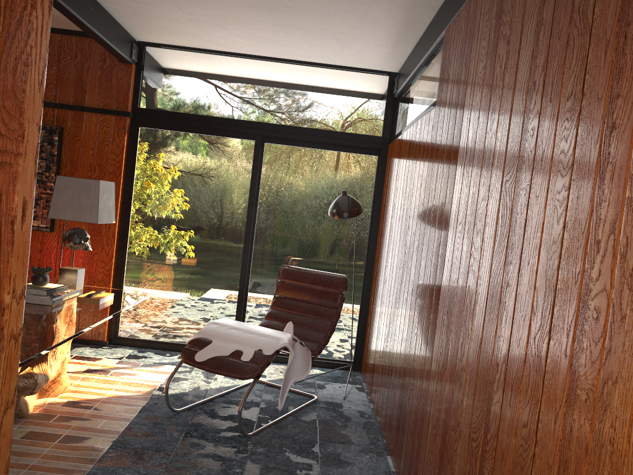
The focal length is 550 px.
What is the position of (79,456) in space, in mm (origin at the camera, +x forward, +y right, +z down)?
(2685, -1161, 1070)

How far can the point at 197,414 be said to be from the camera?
339 cm

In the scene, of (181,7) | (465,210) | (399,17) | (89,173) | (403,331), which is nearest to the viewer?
(465,210)

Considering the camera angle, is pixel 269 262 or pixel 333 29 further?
pixel 269 262

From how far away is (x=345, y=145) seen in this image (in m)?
4.68

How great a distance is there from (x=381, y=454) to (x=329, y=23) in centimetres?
272

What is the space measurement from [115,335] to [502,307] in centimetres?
385

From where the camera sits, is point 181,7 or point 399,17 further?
point 181,7

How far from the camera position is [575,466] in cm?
116

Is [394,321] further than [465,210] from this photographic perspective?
Yes

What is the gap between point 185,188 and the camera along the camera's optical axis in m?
4.66

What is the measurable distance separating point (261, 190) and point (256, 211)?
187mm

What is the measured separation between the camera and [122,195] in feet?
15.2

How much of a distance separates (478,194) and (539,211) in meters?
0.56

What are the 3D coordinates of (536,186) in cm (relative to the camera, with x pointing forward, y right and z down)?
(153, 61, -14)

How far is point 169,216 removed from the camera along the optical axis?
4.67m

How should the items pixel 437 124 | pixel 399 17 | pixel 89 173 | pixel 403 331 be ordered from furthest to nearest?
pixel 89 173 > pixel 399 17 > pixel 403 331 > pixel 437 124

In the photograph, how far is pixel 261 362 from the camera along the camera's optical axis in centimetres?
315

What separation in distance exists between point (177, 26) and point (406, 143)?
1.91 metres

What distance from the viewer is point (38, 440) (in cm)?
279

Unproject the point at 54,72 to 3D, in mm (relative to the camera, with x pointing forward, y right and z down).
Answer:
(4521, -2159, -1359)

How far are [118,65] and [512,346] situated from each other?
4.07m

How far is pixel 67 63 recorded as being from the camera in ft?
14.8
